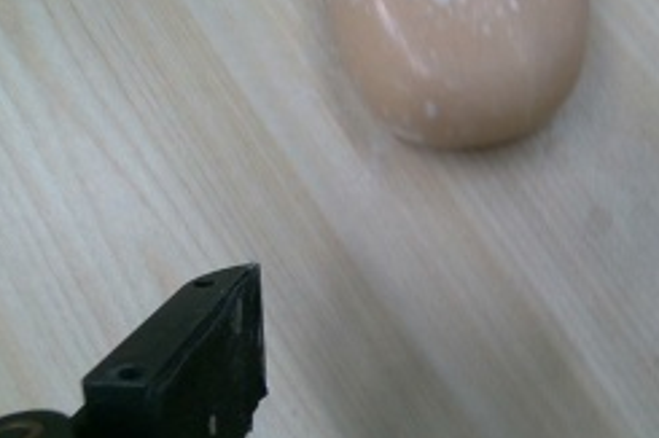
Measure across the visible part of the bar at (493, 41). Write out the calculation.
True size ≈ 5.3 cm
Endpoints: (334, 41), (585, 41)
Size in pixels = 585 − 334 = 251 px
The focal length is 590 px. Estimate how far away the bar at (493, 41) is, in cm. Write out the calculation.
Depth = focal length × true size ÷ size in pixels = 590 × 5.3 ÷ 251 = 12.5 cm
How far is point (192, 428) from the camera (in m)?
0.07
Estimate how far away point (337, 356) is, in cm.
13.6
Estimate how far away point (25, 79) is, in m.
0.14
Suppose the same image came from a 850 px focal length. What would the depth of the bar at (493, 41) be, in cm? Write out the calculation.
Depth = focal length × true size ÷ size in pixels = 850 × 5.3 ÷ 251 = 17.9 cm
